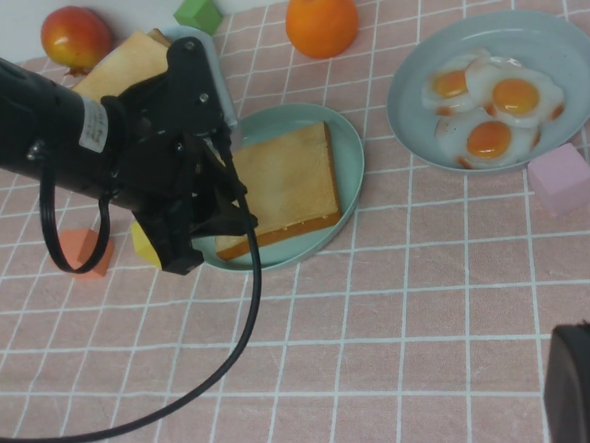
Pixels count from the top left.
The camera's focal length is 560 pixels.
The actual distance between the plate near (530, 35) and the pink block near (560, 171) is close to 18.8 centimetres.
